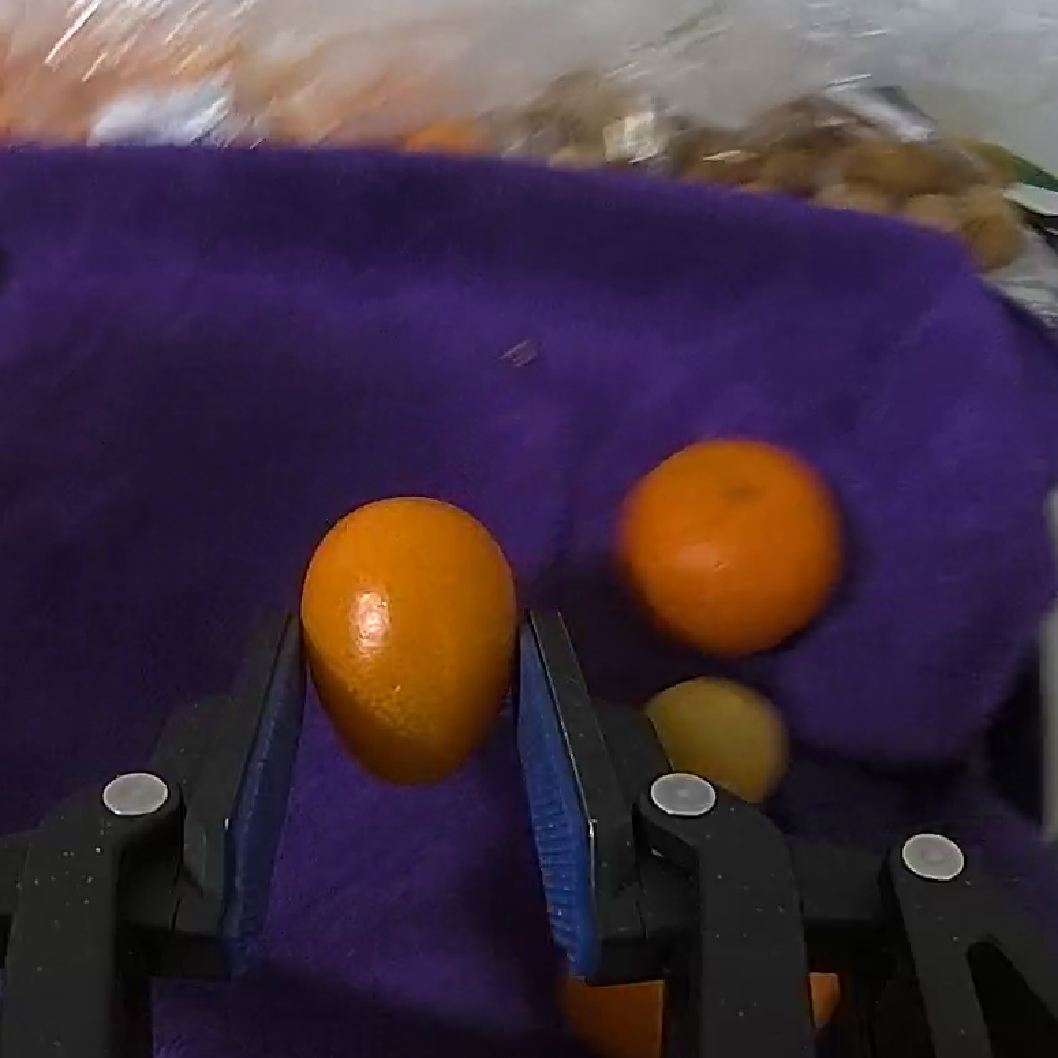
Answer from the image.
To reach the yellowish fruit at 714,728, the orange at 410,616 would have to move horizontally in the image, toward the right.
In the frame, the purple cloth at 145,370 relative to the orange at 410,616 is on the left.
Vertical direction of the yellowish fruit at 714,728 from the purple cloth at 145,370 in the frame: down
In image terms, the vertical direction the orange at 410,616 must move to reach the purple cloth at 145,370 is up.
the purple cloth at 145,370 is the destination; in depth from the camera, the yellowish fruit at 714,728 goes farther
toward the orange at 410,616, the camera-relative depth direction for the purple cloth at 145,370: closer
